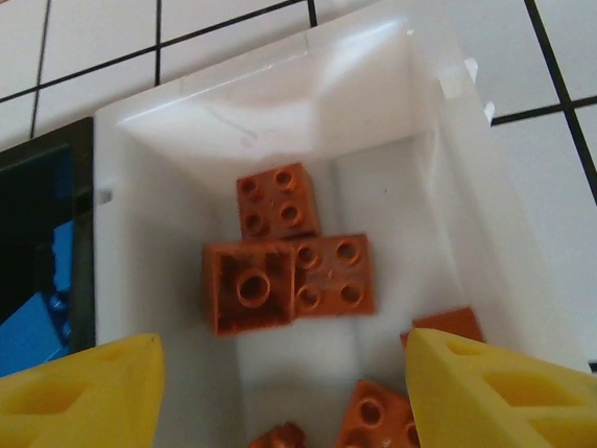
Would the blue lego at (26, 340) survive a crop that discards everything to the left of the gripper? No
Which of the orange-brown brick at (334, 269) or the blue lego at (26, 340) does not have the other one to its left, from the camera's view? The blue lego
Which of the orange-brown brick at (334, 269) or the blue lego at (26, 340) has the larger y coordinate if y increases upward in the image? The orange-brown brick
